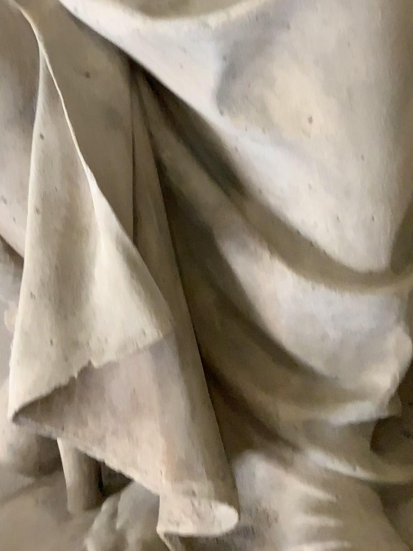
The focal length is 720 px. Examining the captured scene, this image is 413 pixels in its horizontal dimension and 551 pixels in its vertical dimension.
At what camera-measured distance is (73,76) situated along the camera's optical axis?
1.11 m

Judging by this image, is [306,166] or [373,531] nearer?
[306,166]

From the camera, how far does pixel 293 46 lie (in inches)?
39.4

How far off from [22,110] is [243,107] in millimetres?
370

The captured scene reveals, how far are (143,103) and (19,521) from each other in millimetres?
901

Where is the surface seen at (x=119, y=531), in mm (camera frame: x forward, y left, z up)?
(1333, 157, -461)

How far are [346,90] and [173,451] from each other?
0.60 metres

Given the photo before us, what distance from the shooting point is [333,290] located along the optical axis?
113 centimetres

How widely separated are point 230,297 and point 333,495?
14.7 inches

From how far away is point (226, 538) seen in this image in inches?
52.1

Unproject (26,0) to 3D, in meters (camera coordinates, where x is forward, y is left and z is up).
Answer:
(1.17, 0.30, 0.46)

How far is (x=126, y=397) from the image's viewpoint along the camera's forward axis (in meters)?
1.16

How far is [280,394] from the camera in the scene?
4.15ft

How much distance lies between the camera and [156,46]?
1050 mm

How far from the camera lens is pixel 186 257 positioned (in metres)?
1.26

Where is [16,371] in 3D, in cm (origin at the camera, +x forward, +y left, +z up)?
(107, 28, -14)

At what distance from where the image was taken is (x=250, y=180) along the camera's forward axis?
45.7 inches

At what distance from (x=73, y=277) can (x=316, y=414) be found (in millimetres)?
483

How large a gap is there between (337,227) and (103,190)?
14.4 inches
